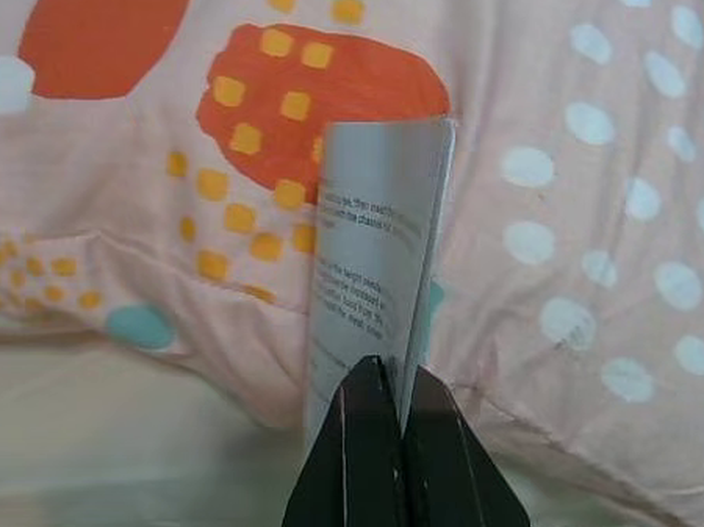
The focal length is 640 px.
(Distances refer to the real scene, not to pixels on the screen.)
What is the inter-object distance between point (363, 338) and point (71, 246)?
5.91 inches

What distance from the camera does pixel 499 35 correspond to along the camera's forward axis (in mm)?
198

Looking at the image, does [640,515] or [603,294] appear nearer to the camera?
[603,294]

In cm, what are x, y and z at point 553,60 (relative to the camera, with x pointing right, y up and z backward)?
(6.1, 6.2, -19.7)

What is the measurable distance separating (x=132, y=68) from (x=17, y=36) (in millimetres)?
59

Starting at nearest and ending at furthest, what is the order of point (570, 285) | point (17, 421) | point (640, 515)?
point (570, 285), point (640, 515), point (17, 421)

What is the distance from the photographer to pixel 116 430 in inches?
12.64

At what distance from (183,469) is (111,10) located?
214 millimetres

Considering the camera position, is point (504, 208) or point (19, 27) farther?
point (19, 27)

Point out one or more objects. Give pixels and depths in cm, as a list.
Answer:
- folded grey printed leaflet (368,265): 12.9 cm

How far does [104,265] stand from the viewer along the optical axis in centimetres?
23.2

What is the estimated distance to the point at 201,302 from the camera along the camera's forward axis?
0.207m

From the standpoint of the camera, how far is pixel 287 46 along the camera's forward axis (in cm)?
20.1

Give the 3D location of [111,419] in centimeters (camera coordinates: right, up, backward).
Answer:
(-12.7, -8.2, -32.3)

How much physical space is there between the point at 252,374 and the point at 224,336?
0.018m

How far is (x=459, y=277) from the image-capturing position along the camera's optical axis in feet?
0.613

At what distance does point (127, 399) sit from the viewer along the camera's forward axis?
32.4 cm

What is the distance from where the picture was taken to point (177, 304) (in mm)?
215
